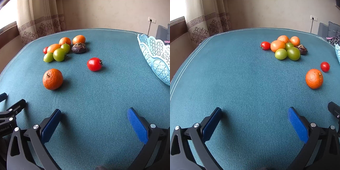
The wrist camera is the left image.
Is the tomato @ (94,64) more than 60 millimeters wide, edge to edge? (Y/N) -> N
